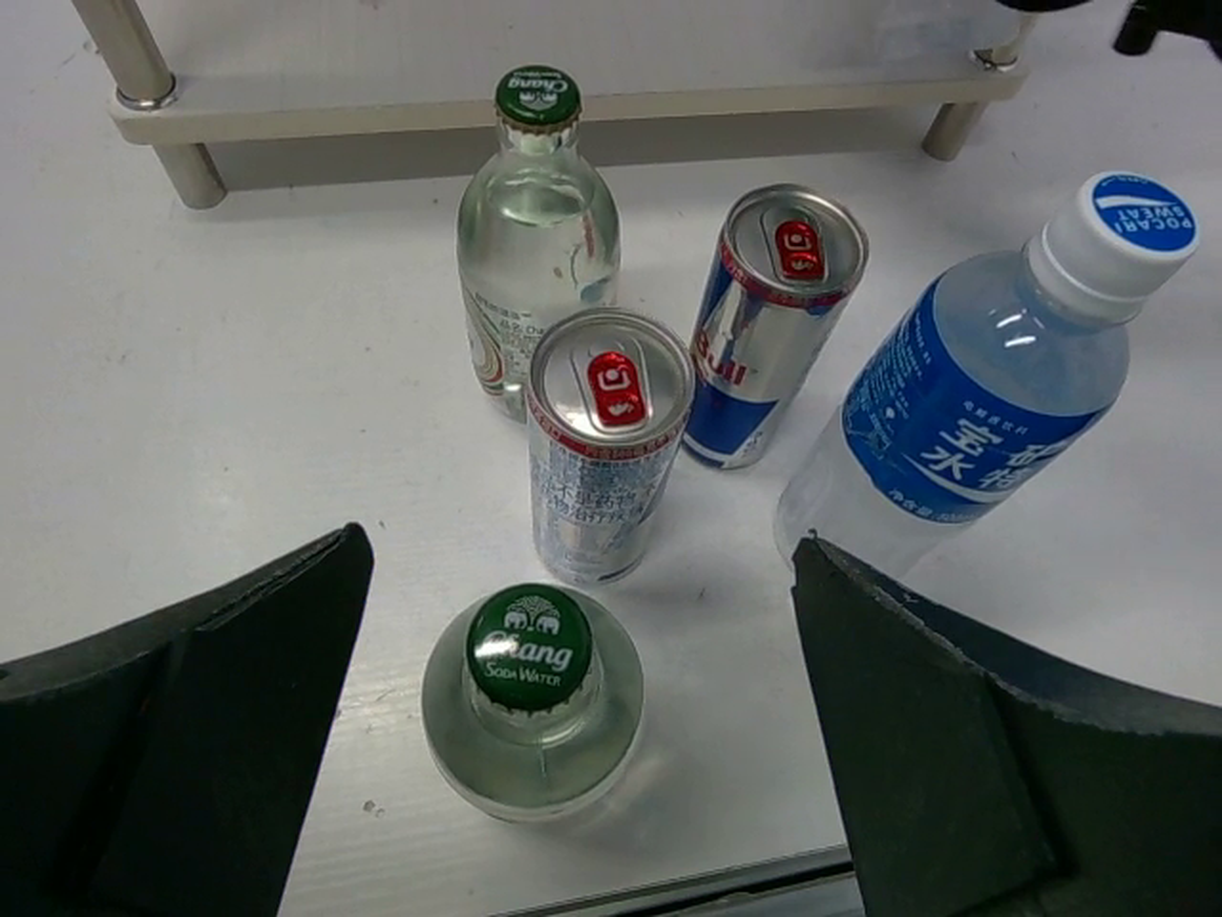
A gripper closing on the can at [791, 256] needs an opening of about 0.048 meters.
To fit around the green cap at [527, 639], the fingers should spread 0.026 meters.
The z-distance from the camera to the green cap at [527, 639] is 0.155 meters.
